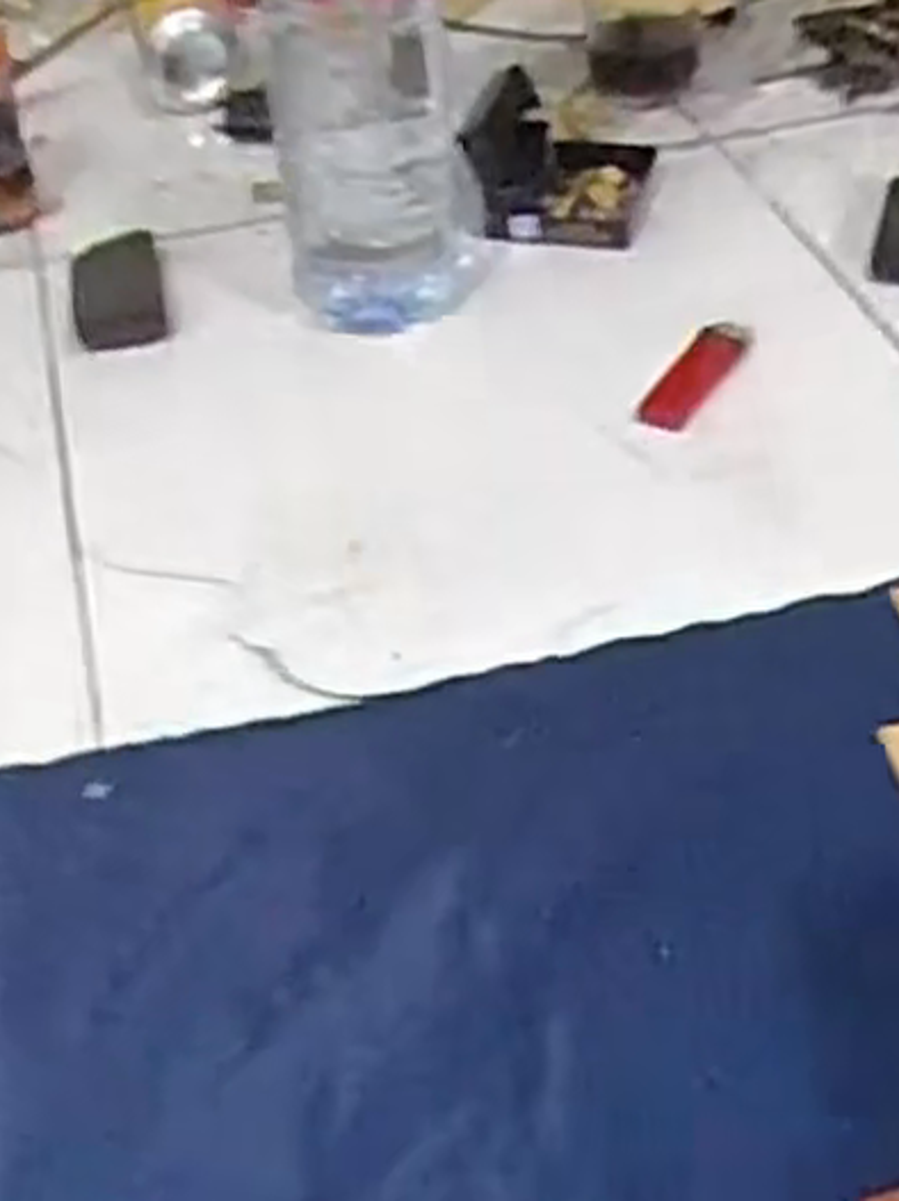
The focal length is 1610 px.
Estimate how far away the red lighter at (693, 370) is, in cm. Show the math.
Endpoints: (738, 324), (651, 427)
True span ~ 6.3 cm
Span in pixels = sqrt((738 - 651)**2 + (427 - 324)**2) = 135 px
Distance from the camera = focal length * true span / span in pixels = 1610 * 6.3 / 135 = 75.1 cm
